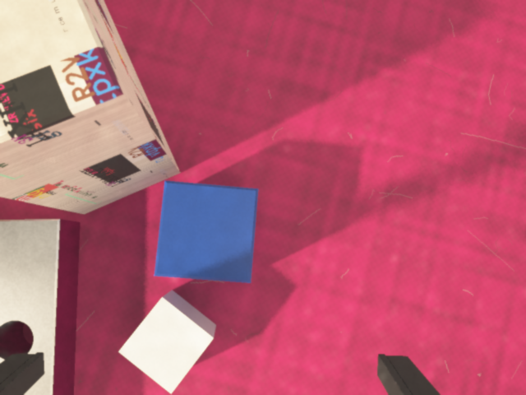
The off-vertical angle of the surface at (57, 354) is 2°.
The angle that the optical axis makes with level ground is 82°.
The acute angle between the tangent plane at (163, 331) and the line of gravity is 90°.
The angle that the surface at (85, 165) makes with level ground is 90°.
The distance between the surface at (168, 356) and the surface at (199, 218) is 0.04 m.
